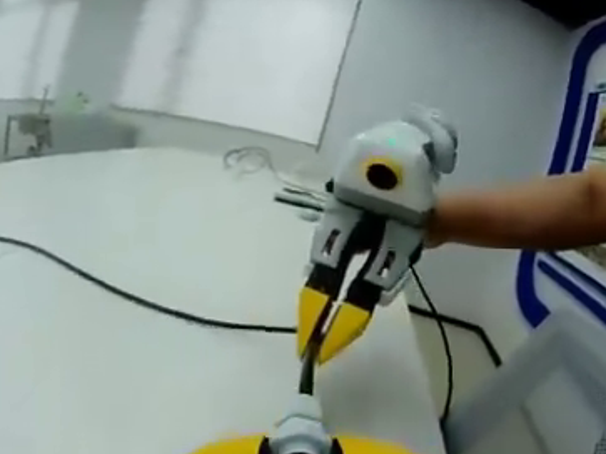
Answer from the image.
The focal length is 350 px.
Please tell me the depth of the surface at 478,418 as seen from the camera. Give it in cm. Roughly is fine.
27 cm.

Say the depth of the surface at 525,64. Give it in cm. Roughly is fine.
192 cm.

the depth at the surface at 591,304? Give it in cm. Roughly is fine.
134 cm.

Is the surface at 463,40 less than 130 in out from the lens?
Yes.

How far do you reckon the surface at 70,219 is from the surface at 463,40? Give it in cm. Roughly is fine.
243 cm.

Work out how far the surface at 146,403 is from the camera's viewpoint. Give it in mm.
225 mm.

